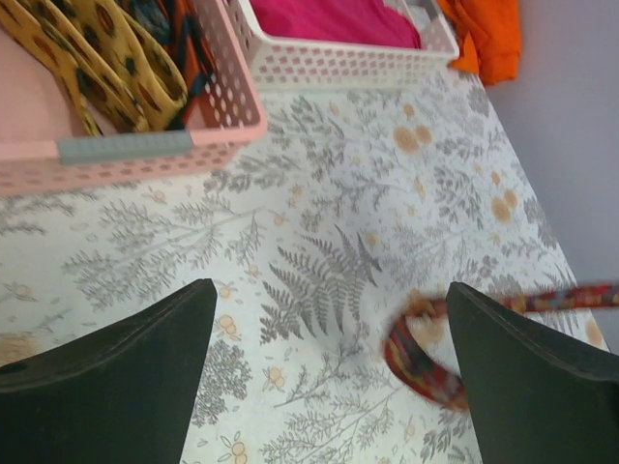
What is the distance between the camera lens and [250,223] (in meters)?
0.385

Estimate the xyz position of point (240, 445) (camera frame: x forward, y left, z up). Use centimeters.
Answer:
(31.4, 5.2, -16.1)

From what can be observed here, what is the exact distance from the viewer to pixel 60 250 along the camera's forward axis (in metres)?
0.305

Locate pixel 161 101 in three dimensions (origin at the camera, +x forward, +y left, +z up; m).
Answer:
(0.316, 0.109, 0.096)

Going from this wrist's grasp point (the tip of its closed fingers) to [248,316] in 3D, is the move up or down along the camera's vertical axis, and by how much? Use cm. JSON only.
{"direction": "down", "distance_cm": 5.1}

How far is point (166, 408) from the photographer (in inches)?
4.32

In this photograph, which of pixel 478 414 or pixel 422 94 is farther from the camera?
pixel 422 94

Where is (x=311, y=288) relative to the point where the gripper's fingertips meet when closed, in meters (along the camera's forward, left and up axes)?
(0.242, 0.006, -0.033)

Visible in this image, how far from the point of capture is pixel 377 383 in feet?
1.276

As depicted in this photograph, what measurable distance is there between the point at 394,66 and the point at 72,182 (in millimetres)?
358

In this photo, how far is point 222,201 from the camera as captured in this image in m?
0.379

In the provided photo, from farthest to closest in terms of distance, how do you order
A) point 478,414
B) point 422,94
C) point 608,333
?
point 608,333
point 422,94
point 478,414

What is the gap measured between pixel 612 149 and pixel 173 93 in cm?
63.1

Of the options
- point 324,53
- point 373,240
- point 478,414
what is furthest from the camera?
point 373,240

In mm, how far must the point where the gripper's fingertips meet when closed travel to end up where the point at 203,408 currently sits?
215

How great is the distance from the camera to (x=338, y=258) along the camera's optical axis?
41.8 cm

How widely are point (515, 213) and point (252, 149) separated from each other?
41.0cm

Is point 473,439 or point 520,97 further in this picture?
point 520,97

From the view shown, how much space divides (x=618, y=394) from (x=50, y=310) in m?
0.321

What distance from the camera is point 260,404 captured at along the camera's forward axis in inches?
13.07

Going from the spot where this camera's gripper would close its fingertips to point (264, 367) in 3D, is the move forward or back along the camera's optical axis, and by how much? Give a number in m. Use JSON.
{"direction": "forward", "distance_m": 0.195}

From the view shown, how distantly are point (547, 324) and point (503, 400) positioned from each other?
0.538 metres

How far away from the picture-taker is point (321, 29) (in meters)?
0.438

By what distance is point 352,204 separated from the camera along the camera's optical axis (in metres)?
0.452

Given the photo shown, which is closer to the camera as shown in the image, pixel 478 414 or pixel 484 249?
pixel 478 414

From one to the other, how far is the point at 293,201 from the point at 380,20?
261mm

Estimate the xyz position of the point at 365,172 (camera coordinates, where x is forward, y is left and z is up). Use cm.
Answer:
(47.8, -6.5, 6.9)
